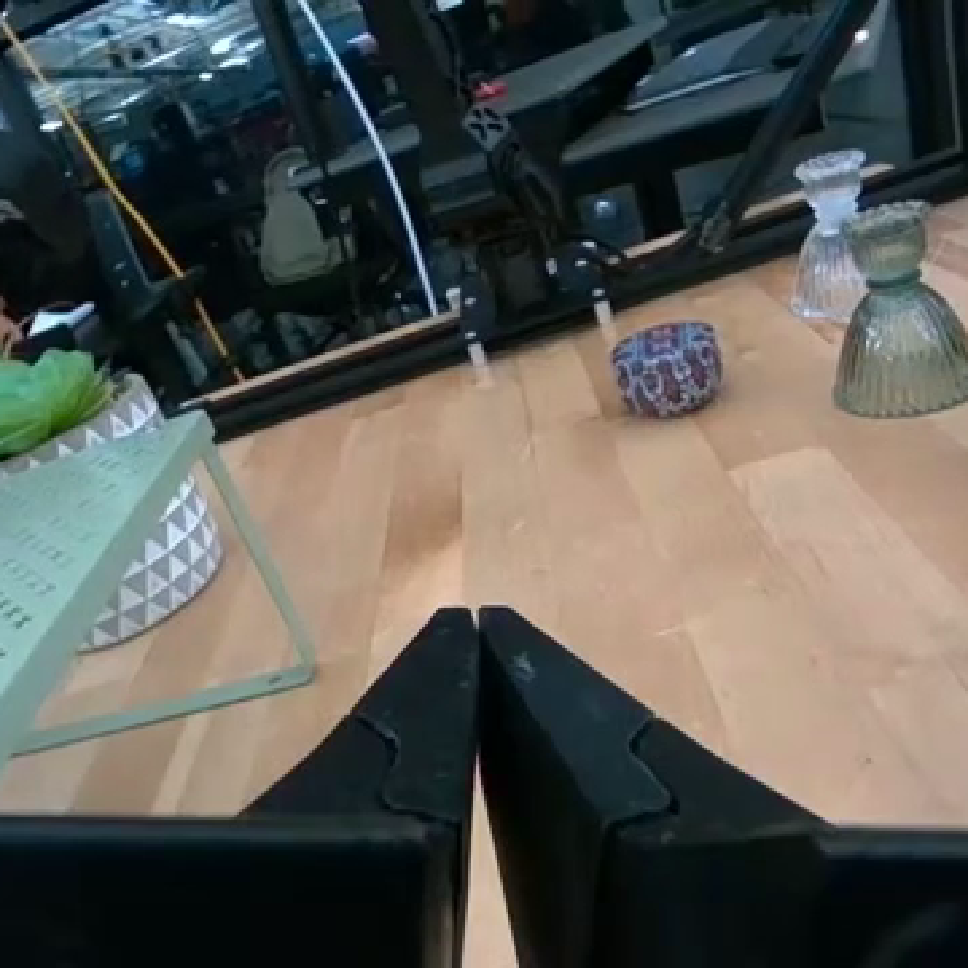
Query: Checking alignment with the white patterned pot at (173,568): does the arm go left or right?
Result: Left.
Query: How far in front of the end effector tip, along its axis, is the white patterned pot?
Result: 15.2 in.
